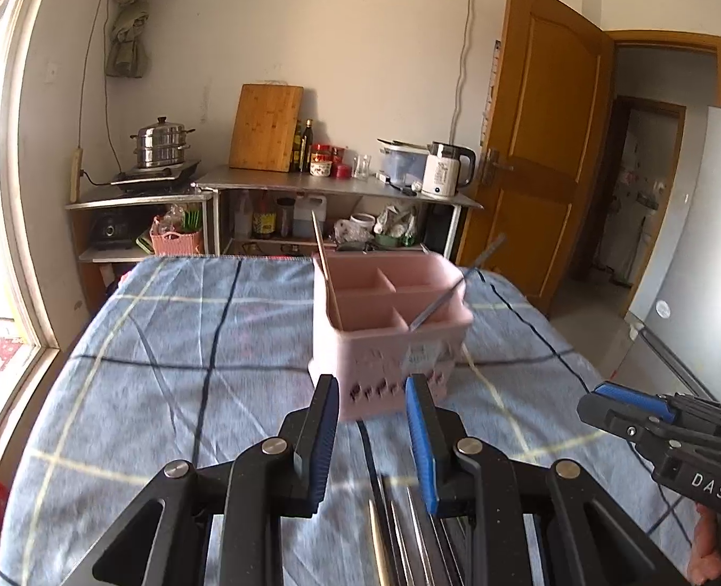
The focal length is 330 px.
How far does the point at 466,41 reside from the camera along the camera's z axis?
1329mm

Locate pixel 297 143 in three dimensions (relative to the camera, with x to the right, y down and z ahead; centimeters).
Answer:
(-31.2, -72.8, 146.4)

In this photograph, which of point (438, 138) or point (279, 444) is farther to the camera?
point (438, 138)

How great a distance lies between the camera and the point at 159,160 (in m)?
1.12

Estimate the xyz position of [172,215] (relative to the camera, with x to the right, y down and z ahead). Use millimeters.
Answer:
(-789, -325, 1184)

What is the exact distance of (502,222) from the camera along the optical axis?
1.52 m

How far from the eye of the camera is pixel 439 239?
5.277ft

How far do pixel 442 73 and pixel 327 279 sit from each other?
1685mm

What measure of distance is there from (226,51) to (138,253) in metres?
1.06

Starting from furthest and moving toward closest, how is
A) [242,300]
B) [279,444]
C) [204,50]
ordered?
[204,50] → [242,300] → [279,444]

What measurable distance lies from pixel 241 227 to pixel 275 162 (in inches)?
13.97

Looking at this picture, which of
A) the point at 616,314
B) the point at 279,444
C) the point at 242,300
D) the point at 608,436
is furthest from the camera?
the point at 616,314

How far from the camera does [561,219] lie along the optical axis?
1.57 metres

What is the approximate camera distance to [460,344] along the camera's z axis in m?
0.33

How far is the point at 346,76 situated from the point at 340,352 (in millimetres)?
1576

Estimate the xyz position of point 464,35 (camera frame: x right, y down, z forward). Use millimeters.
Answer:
(543, -1408, 1310)

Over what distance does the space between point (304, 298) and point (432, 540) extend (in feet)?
1.27

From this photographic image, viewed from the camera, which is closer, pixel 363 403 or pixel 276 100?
pixel 363 403

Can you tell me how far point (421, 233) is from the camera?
1724 millimetres

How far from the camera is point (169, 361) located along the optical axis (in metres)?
0.34

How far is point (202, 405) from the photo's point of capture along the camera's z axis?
29.8cm

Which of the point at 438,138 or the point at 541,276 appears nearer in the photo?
the point at 438,138

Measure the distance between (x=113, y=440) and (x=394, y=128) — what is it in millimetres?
1701
